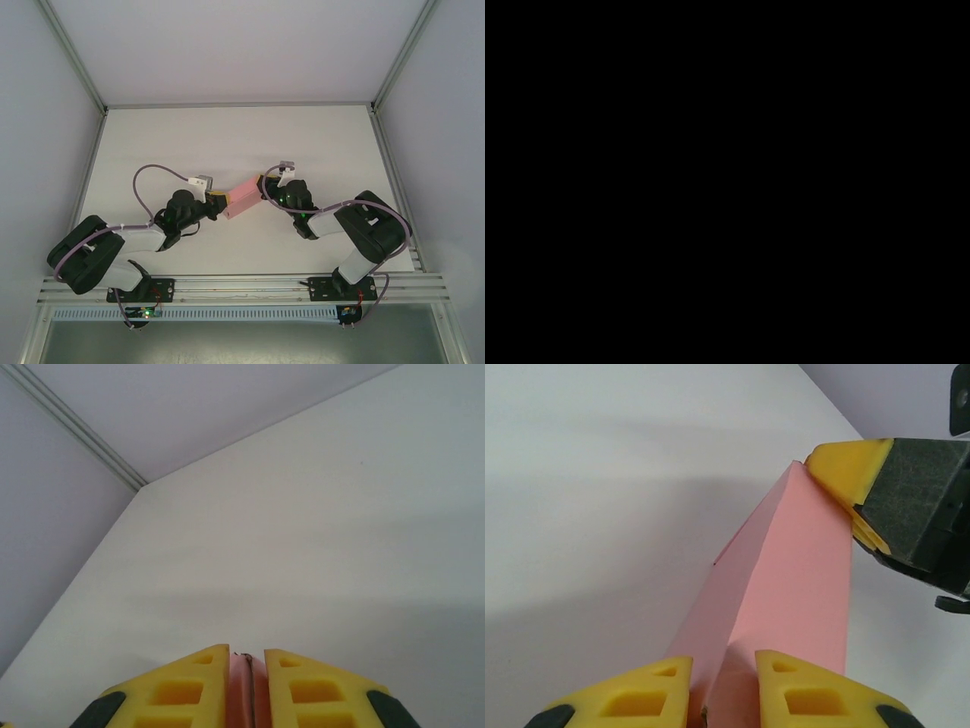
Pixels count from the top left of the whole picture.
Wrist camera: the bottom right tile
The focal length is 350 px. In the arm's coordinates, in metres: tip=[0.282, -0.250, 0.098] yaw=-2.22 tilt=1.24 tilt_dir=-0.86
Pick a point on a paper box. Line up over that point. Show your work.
Paper box: at (797, 567)
Spot straight below the gripper: (730, 668)
Offset right in the image ≈ 0.029 m
Offset up in the image ≈ 0.045 m
Image right, in the arm's axes = (cos(yaw), sin(yaw)) = (cos(-2.22), sin(-2.22)) = (-0.605, -0.797)
Image up, in the arm's axes = (-sin(yaw), cos(yaw)) = (0.797, -0.605)
Move = offset right × image right + offset up × image up = 0.029 × (-0.605, -0.797) + 0.045 × (0.797, -0.605) = (0.018, -0.050) m
Target = tip + move = (0.282, -0.250) + (0.018, -0.050) = (0.300, -0.300) m
Length of the move = √(0.018² + (-0.050)²) = 0.053 m
Lined up before moving (within 0.02 m)? 0.053 ≥ 0.02, so no
